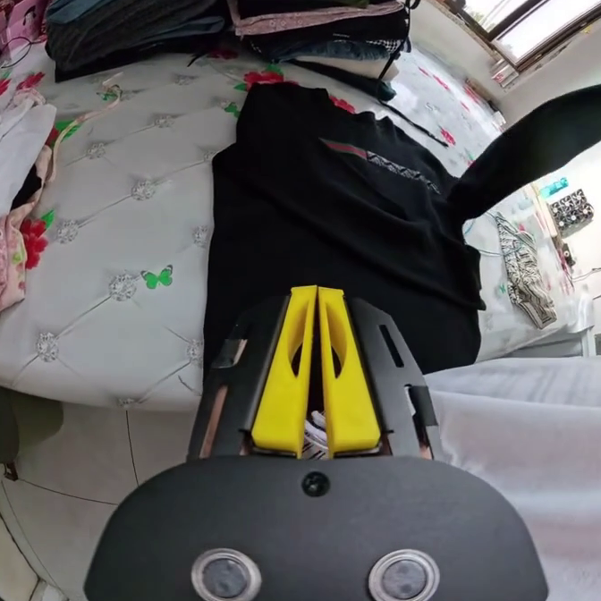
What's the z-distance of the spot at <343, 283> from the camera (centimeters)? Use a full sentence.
The spot at <343, 283> lies at roughly 34.4 centimeters from the camera.
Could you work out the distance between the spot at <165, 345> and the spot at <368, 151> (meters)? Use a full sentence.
The direct distance between the spot at <165, 345> and the spot at <368, 151> works out to 0.493 meters.
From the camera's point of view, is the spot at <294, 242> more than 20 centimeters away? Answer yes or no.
Yes.
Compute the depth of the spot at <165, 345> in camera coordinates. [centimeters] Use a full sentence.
In this image, the depth of the spot at <165, 345> is roughly 25.5 centimeters.
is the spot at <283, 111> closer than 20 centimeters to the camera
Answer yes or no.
No.
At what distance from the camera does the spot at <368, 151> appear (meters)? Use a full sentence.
From where the picture was taken, the spot at <368, 151> is about 0.447 meters away.
